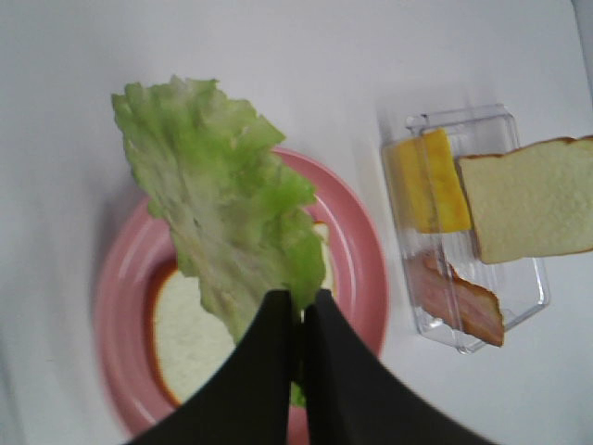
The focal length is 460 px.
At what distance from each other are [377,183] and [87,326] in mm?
251

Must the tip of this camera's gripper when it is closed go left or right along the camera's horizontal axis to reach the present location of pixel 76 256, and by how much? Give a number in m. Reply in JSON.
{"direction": "left", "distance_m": 0.125}

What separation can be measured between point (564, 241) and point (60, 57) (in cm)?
40.9

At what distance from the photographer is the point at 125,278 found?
267mm

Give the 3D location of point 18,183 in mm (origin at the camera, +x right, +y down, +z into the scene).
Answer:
(-151, -11, 253)

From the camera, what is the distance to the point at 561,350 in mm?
533

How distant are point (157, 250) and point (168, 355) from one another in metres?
0.06

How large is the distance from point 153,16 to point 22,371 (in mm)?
227

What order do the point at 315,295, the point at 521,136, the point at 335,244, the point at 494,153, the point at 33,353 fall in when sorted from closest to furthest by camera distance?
the point at 315,295, the point at 33,353, the point at 335,244, the point at 494,153, the point at 521,136

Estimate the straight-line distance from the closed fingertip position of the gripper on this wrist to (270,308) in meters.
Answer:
0.02

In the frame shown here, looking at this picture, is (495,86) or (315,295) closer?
(315,295)

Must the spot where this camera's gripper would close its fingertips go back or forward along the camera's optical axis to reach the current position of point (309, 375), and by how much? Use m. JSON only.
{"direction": "back", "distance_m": 0.019}

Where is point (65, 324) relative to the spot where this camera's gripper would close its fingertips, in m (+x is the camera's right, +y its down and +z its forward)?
(-0.128, 0.036, 0.137)

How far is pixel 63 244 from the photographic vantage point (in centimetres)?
26.2

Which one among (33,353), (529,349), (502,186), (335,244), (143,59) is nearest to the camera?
(33,353)

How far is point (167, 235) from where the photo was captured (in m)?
0.29

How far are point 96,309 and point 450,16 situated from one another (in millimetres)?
436

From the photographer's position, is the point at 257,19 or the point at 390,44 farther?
the point at 390,44

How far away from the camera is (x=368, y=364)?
0.269ft

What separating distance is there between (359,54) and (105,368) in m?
0.31

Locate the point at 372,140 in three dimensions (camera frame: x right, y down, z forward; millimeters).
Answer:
(68, -54, 402)

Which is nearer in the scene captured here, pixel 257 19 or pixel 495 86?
pixel 257 19

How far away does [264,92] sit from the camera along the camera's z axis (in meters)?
0.35

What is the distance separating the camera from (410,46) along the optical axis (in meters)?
0.44

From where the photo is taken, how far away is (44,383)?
250 mm

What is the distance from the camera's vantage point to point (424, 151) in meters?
0.36

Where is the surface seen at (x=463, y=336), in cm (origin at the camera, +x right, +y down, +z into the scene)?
(13.2, 10.5, 36.0)
